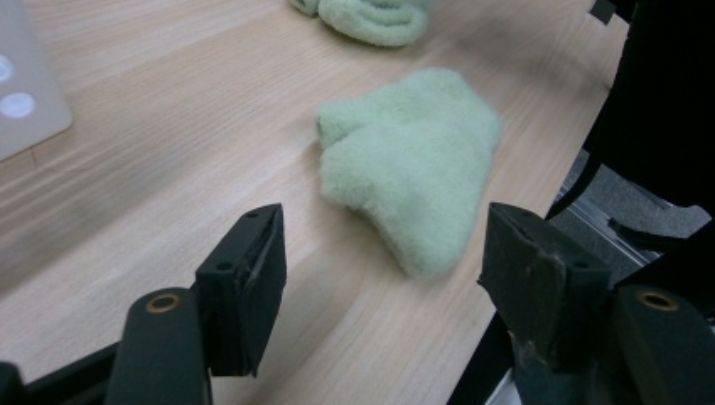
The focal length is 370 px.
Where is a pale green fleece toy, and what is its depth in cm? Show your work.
Location: (408, 137)
Opposite edges: (353, 100), (476, 213)
Span in the image = √((476 - 353)² + (213 - 100)²) = 167 px
True span ≈ 7.5 cm
Depth = focal length × true span / span in the image = 370 × 7.5 / 167 = 16.6 cm
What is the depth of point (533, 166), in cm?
21.4
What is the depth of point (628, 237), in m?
1.125
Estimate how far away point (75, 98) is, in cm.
14.7
